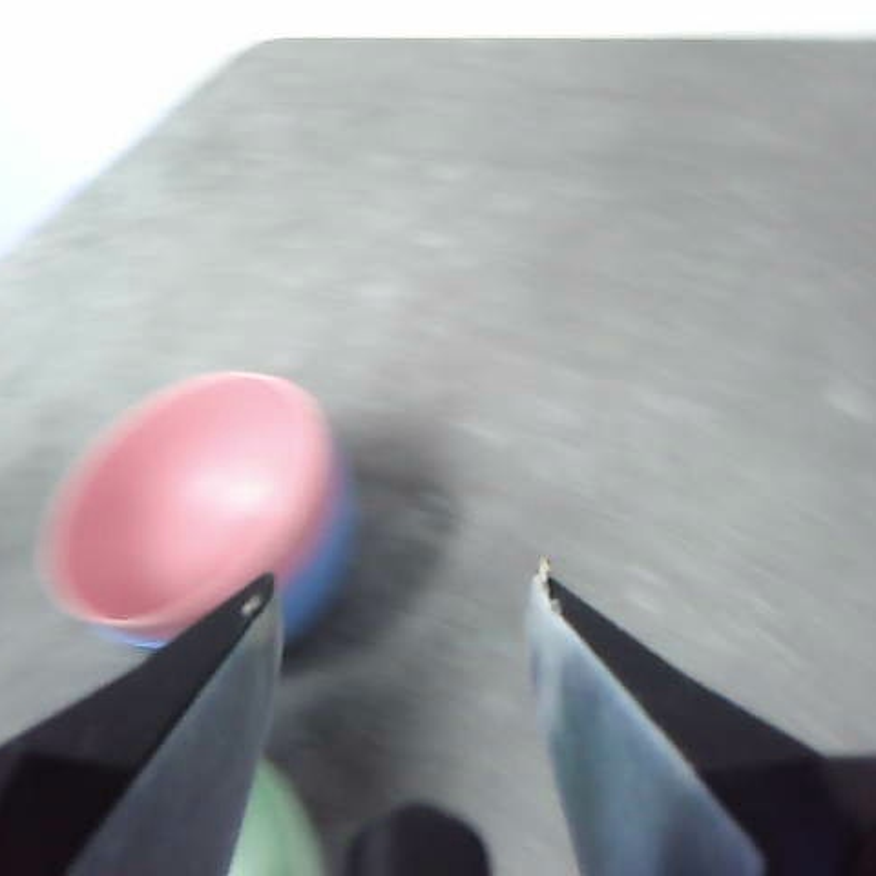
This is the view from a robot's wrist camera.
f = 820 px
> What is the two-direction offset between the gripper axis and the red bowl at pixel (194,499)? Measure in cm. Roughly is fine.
The gripper should go 12 cm to the left and 13 cm down.
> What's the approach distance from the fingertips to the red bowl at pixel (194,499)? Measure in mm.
About 307 mm, forward only.
